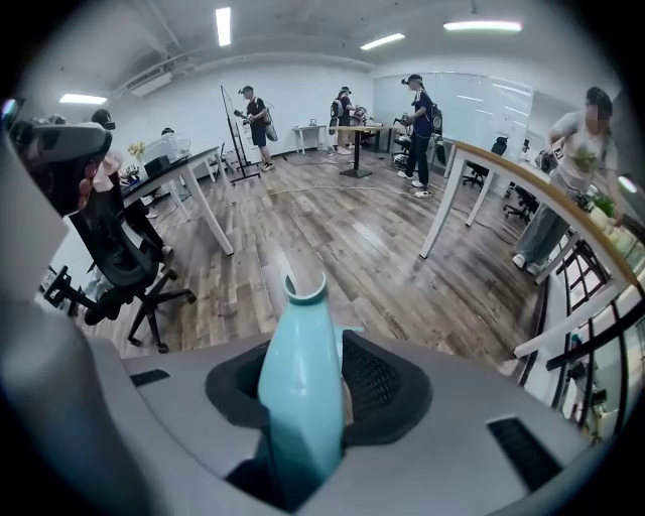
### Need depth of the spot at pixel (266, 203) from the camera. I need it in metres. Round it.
approximately 1.76 m

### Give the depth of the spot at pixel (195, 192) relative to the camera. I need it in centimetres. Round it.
approximately 75 cm

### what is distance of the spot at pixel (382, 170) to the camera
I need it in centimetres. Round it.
approximately 242 cm

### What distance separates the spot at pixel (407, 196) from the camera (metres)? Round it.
approximately 1.67 m

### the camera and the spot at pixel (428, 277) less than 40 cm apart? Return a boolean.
false

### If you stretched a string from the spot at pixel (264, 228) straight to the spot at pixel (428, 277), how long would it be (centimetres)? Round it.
approximately 140 cm

